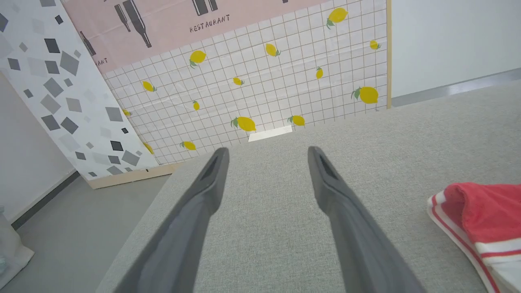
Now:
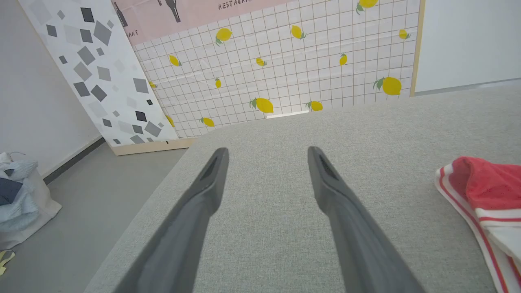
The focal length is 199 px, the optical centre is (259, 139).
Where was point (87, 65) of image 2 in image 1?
[55, 97]
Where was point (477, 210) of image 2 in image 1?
[477, 244]
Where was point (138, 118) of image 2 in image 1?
[114, 148]
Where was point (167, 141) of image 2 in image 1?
[147, 170]
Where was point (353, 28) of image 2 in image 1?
[326, 42]
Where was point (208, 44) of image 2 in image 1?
[182, 67]
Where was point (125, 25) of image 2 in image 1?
[93, 53]
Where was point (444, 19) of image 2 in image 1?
[410, 27]
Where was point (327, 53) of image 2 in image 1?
[303, 68]
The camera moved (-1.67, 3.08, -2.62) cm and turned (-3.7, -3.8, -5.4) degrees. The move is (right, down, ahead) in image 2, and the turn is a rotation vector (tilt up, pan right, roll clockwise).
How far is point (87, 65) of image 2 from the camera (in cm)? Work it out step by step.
Same point in image 1: (55, 97)
Lens distortion: too large to triangulate
Depth ≈ 103.7 cm
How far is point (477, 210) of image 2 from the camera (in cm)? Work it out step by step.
Same point in image 1: (477, 244)
Lens distortion: too large to triangulate
Depth ≈ 17.1 cm
